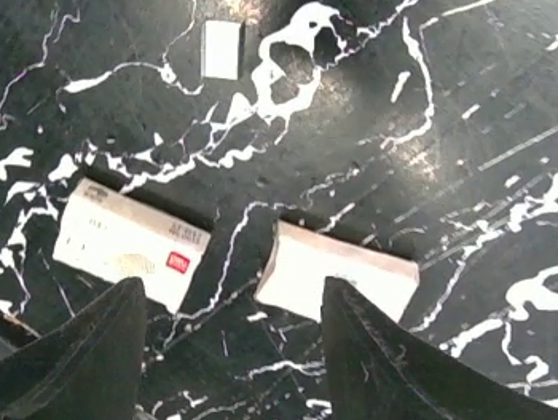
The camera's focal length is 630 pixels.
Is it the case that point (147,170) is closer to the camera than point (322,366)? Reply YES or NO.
YES.
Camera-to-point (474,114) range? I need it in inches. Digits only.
8.2
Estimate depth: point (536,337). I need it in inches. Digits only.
9.9
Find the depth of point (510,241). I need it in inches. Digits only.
9.1
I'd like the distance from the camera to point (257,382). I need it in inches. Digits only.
11.3
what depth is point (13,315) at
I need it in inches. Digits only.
11.2
